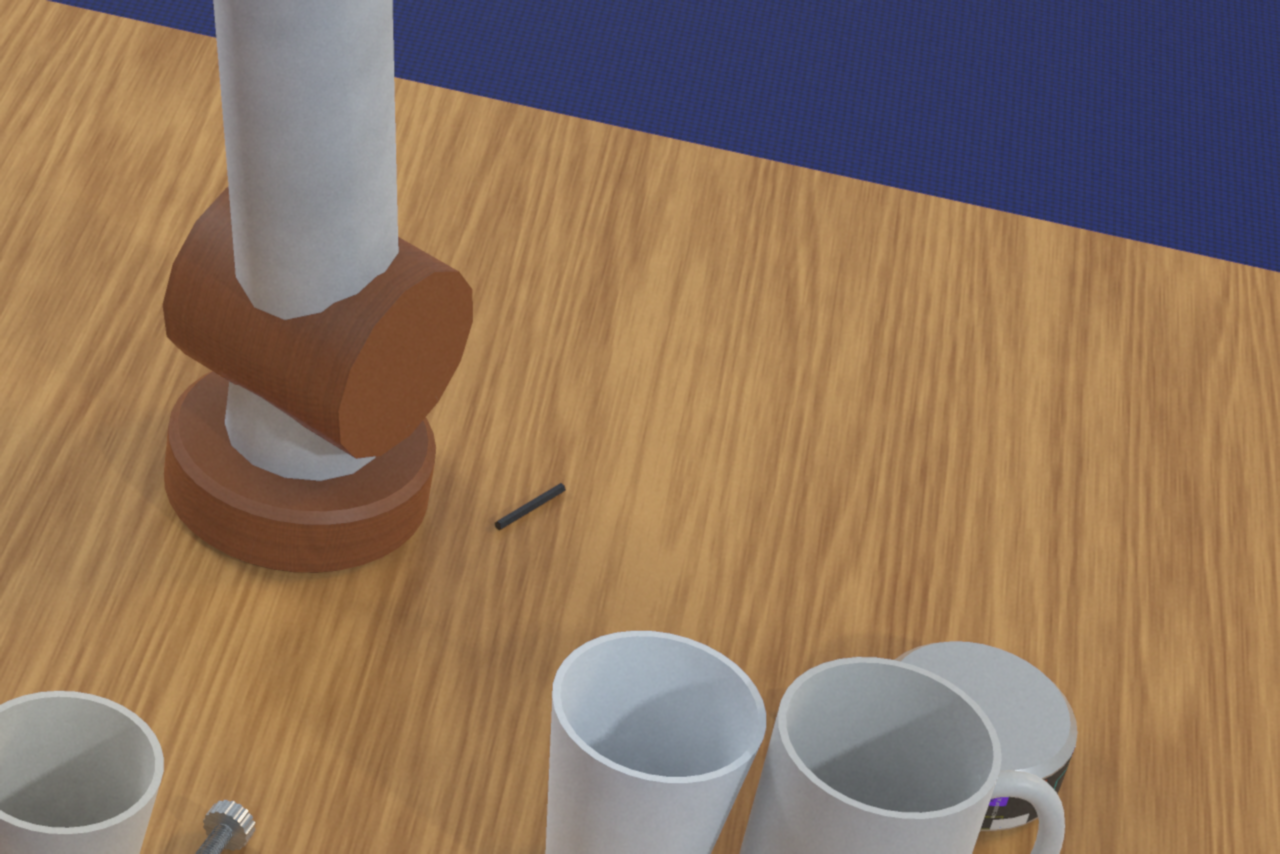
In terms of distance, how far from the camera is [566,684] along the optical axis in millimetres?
1137

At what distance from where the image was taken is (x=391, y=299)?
1.231 meters

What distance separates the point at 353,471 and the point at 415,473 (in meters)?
0.027

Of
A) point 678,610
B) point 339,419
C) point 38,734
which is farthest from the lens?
point 678,610

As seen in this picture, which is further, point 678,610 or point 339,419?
point 678,610

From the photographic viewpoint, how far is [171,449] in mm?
1305

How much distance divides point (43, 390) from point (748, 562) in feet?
1.078

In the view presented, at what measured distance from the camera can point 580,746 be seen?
1102mm

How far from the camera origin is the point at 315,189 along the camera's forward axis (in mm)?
1183

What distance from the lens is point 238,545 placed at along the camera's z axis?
1292 millimetres

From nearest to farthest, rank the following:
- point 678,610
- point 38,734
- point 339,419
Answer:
point 38,734, point 339,419, point 678,610

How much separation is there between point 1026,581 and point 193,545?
0.378m

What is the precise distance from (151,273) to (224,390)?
0.140 metres

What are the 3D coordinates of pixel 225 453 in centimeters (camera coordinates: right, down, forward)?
(-17.9, 1.1, 130.1)

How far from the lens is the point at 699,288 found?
152.0 centimetres

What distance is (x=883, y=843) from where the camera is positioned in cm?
109.1

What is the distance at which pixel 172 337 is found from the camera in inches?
50.50

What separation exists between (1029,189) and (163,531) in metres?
2.070

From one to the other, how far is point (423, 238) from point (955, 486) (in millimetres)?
298

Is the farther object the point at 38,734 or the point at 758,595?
the point at 758,595

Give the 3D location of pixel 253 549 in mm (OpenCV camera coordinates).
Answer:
(-165, 52, 1291)

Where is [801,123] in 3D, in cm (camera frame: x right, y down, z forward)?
(17.6, -33.0, 328.4)
